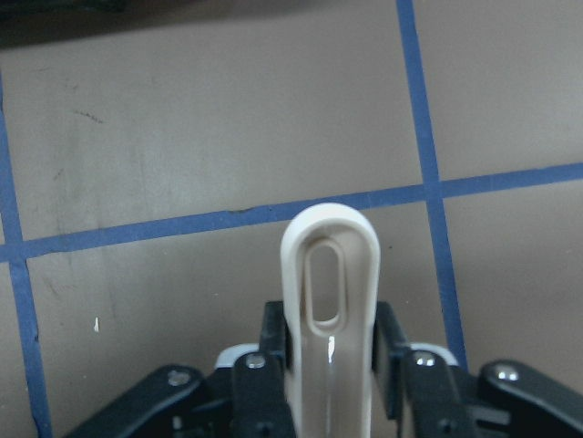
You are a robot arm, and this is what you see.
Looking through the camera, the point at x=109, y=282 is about 9 inches away.
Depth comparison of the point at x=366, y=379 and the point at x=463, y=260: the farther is the point at x=463, y=260.
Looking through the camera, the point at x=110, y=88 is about 10 inches away.
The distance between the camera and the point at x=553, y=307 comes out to 10 inches.
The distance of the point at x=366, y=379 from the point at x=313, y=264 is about 4 inches.
